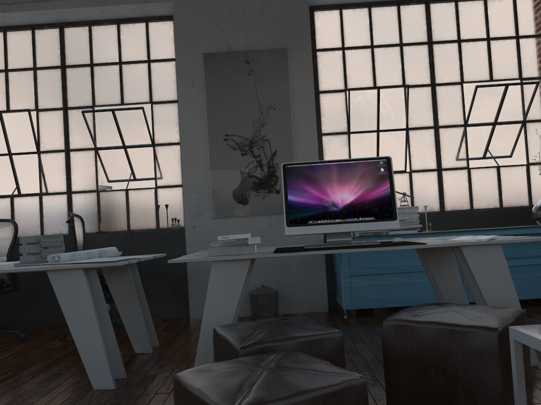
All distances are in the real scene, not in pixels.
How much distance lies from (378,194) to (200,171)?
2172mm

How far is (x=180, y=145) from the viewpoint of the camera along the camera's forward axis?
4929 millimetres

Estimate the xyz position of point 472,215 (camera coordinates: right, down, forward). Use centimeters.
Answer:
(204, 0, 473)

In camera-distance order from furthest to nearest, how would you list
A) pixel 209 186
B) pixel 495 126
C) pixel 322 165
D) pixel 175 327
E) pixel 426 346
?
pixel 495 126 > pixel 209 186 > pixel 175 327 > pixel 322 165 > pixel 426 346

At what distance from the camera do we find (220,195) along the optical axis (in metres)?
4.59

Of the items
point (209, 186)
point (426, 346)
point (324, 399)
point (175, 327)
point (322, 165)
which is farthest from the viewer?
point (209, 186)

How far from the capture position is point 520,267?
4132mm

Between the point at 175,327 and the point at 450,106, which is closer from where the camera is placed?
the point at 175,327

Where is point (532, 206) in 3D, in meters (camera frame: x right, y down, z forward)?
(2.64, -0.09, 4.73)

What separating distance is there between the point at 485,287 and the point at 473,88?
33.9 metres

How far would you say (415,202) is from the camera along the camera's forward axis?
193 inches

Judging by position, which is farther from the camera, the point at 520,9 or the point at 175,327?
the point at 520,9

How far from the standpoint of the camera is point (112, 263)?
255 cm

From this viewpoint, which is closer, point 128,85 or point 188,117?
point 188,117

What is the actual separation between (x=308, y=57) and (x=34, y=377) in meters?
3.61

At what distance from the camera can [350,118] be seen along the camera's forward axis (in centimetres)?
489

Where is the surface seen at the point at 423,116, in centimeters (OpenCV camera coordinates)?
(161, -105, 493)

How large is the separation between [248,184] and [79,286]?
2.27m

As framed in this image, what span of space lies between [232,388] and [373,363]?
5.57 ft

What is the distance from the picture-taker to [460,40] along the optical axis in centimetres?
493

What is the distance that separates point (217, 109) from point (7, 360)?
2795 millimetres

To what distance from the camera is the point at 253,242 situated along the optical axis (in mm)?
2719

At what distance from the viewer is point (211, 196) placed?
15.1ft
